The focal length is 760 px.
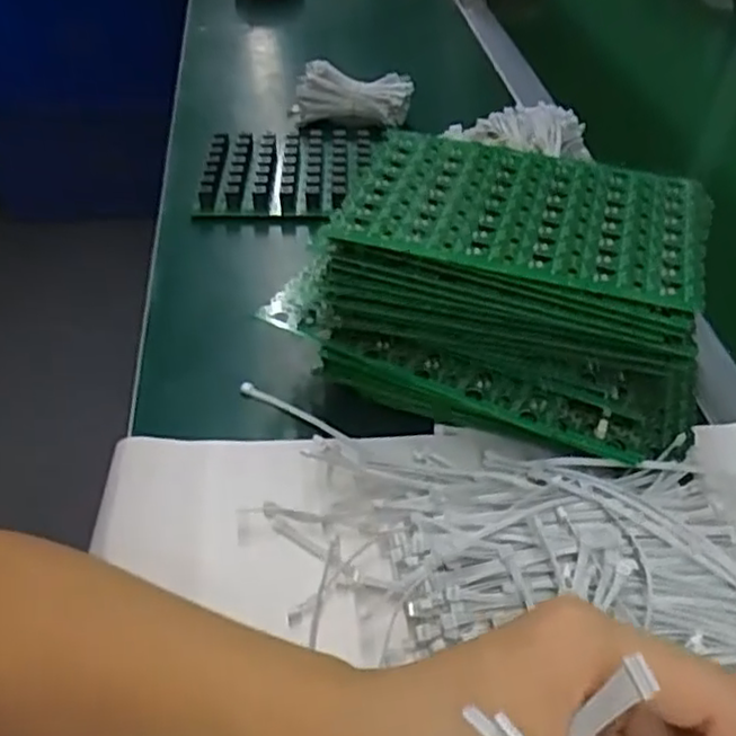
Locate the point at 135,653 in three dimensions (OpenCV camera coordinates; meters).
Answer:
(-0.086, 0.105, 0.289)

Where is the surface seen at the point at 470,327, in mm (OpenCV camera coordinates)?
(54, -21, 398)

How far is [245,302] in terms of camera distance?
53.3 cm

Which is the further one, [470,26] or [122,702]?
[470,26]

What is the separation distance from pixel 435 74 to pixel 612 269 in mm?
821

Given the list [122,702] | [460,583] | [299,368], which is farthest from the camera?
[299,368]

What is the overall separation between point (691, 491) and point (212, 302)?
1.094 feet

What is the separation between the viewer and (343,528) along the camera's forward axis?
39.9cm

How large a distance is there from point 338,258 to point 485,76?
0.830m

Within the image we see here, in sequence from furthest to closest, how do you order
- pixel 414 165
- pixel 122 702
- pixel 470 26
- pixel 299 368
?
pixel 470 26, pixel 299 368, pixel 414 165, pixel 122 702

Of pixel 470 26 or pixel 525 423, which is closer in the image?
pixel 525 423

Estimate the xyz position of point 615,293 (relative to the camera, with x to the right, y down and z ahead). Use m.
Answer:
(0.118, -0.035, 0.359)

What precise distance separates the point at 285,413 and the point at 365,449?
0.055m

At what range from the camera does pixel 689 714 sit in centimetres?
20.7

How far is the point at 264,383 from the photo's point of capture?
48.6cm

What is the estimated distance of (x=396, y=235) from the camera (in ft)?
1.257

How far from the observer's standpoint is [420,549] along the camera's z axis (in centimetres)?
36.3

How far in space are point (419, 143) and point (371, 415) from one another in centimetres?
16.1

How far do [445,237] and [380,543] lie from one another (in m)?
0.159

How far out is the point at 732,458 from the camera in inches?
16.82

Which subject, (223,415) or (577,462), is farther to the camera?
(223,415)

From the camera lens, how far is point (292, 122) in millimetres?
739

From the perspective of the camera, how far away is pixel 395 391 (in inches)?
17.04
